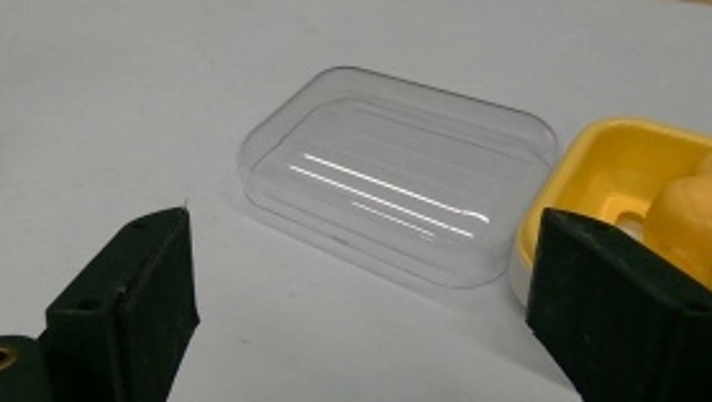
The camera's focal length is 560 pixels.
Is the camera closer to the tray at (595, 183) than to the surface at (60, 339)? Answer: No
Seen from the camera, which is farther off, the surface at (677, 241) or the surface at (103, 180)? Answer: surface at (103, 180)
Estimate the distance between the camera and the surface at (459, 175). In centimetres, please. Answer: 27
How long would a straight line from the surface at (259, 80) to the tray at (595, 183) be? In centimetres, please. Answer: 20
